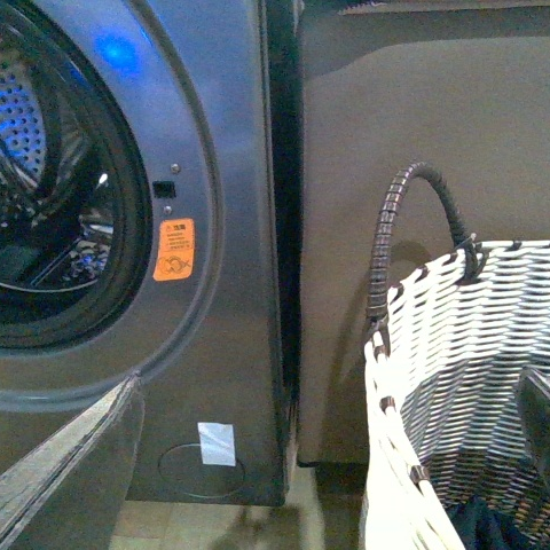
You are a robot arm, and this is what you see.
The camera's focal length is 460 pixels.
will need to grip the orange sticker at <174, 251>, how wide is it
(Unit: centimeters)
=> It measures about 3.3 centimeters.
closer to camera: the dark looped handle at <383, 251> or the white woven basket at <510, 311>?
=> The dark looped handle.
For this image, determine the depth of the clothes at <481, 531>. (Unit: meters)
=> Around 0.477 meters.
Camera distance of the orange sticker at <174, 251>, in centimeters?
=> Around 41.9 centimeters.
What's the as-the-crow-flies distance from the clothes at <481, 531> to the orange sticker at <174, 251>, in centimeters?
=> It's about 42.9 centimeters.
